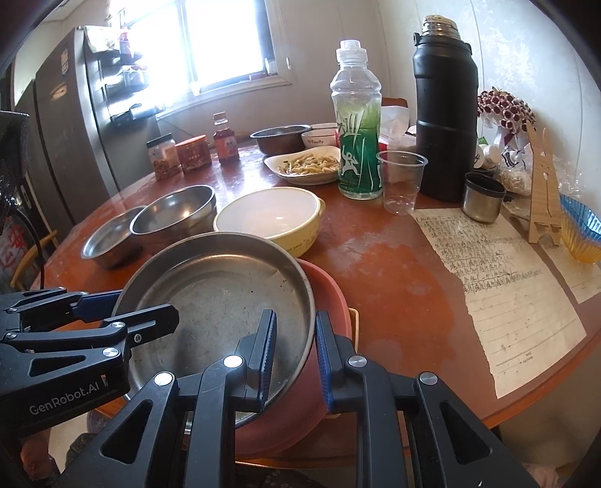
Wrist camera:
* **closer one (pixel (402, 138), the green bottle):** green bottle
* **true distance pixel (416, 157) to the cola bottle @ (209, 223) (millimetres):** Not in the image.
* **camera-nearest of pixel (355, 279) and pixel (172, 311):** pixel (172, 311)
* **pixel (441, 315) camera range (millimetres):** 159
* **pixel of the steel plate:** (225, 292)
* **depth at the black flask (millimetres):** 217
